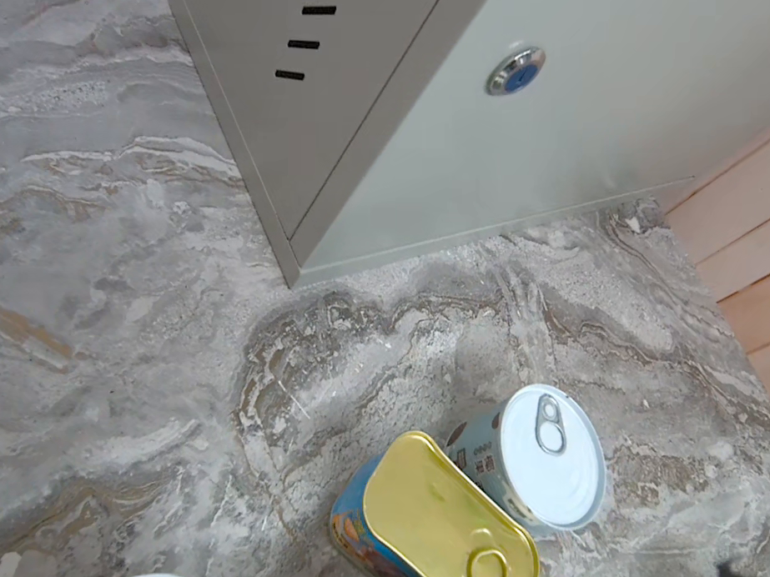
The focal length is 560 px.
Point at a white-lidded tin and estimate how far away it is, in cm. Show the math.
Pixel: (529, 454)
Edges: (492, 410), (597, 512)
Size in the image = sqrt((597 - 492)**2 + (512 - 410)**2) = 146 px
True size ~ 8.0 cm
Distance from the camera = focal length * true size / size in the image = 560 * 8.0 / 146 = 30.7 cm
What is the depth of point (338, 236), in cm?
30.7
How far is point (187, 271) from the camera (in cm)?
31.0
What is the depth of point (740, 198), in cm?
64.6
